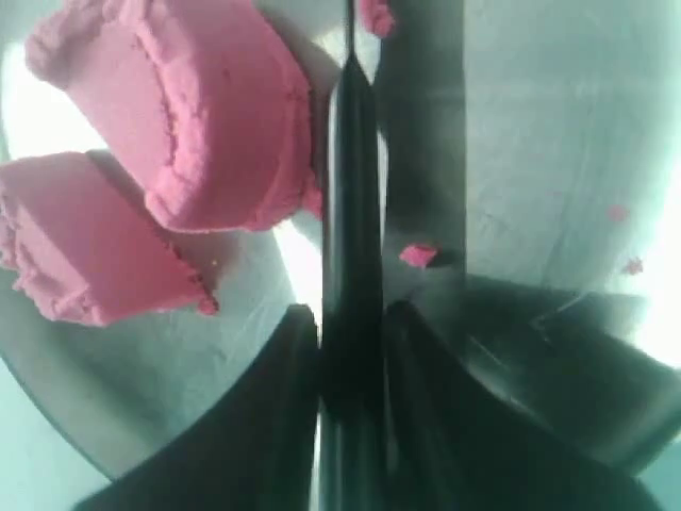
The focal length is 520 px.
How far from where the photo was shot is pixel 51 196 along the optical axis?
0.517 ft

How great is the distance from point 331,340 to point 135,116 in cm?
7.1

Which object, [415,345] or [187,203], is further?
[187,203]

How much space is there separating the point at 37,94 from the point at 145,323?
3.50 inches

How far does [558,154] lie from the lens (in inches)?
4.42

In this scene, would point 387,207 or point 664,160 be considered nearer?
point 664,160

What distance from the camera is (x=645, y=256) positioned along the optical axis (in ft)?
0.35

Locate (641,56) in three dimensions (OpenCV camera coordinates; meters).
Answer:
(0.059, -0.034, 0.103)

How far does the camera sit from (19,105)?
0.621ft

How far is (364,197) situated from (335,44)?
0.145 ft

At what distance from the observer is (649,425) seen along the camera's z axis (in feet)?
0.36

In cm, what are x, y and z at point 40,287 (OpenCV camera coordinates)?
(-8.6, 1.6, 15.3)

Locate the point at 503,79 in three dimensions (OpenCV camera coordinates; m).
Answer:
(0.036, -0.033, 0.115)

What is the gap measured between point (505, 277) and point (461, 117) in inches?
1.49

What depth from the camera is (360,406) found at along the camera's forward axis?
109 mm

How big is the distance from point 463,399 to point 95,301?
109mm

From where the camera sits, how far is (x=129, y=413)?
7.00 inches

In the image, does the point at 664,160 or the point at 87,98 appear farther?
the point at 87,98

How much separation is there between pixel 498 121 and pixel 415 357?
0.187 ft

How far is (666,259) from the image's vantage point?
4.12 inches

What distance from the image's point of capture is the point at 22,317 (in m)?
0.20
